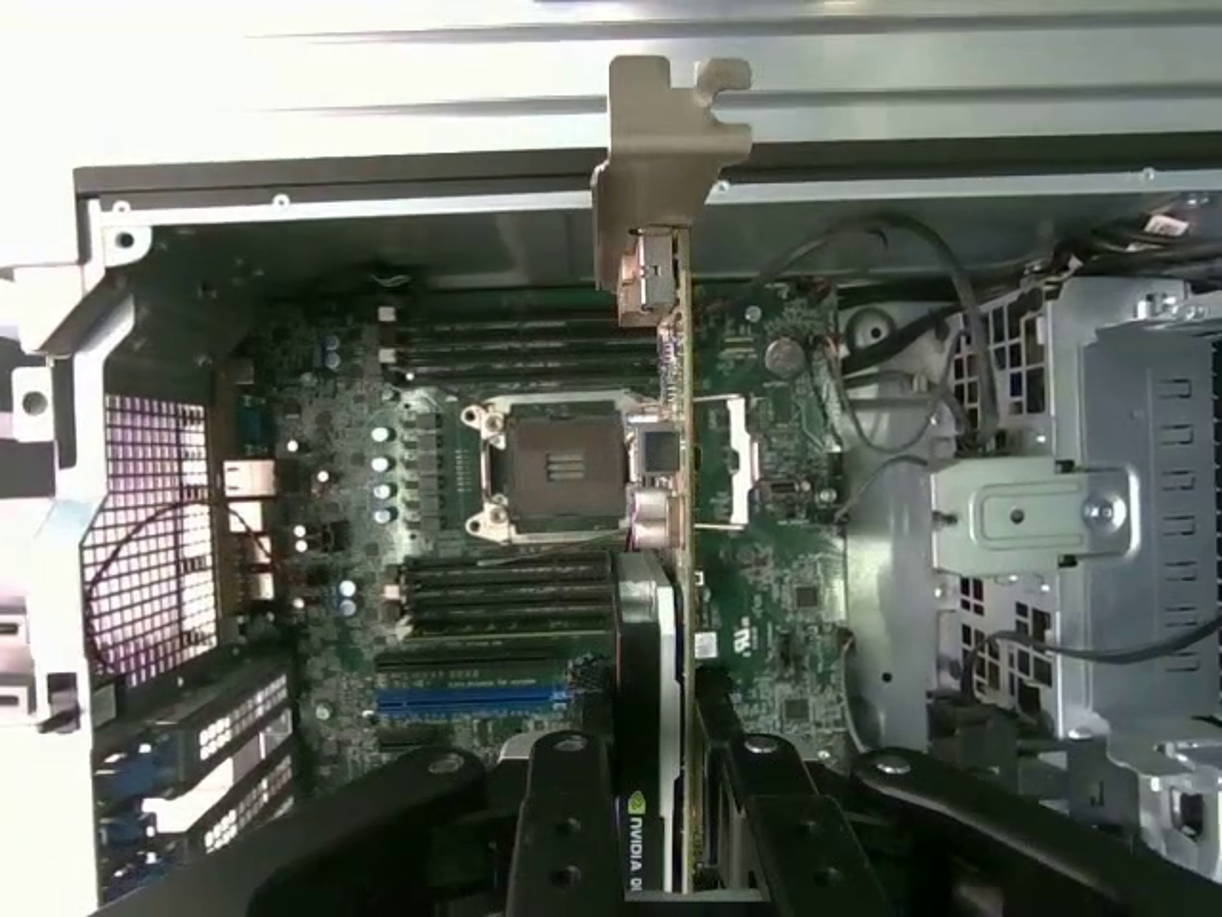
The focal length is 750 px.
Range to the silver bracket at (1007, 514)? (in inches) 12.2 inches.
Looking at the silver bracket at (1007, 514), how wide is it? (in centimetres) 4.7 centimetres.
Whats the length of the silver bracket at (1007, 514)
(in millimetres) 84 millimetres.
